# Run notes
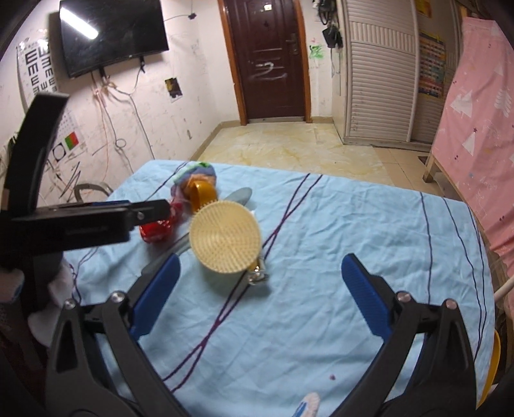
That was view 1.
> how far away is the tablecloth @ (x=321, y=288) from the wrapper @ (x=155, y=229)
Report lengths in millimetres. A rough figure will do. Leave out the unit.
168
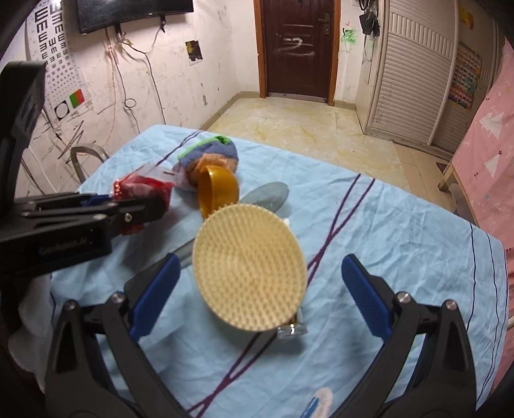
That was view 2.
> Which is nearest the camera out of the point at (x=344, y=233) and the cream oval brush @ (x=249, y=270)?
cream oval brush @ (x=249, y=270)
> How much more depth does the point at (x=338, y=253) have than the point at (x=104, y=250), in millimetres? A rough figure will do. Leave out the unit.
66
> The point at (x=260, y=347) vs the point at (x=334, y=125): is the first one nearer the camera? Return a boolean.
True
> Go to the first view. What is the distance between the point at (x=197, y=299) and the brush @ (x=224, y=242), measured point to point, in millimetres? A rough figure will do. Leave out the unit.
57
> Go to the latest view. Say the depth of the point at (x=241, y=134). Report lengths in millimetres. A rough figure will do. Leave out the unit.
1673
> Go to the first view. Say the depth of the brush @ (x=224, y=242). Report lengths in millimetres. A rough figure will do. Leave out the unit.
161
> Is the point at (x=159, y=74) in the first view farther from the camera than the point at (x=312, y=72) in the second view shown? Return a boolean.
False
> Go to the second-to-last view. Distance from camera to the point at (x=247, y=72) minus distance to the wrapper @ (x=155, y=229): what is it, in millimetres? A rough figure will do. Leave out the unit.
1814
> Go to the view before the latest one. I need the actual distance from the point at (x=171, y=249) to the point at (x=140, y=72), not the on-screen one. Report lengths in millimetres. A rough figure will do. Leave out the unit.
1465
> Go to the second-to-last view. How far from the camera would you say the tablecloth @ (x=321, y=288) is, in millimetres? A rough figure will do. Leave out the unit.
145
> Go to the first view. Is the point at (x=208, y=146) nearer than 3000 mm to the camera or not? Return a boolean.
True
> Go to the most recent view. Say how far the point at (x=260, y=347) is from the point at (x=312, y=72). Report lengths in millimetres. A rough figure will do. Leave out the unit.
2442
